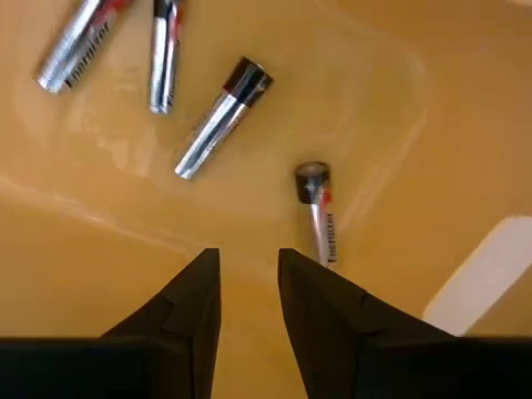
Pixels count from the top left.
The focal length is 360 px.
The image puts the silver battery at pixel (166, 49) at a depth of 5 inches.
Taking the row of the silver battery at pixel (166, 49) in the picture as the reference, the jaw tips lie below it.
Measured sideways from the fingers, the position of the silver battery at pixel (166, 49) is 1 inch left.
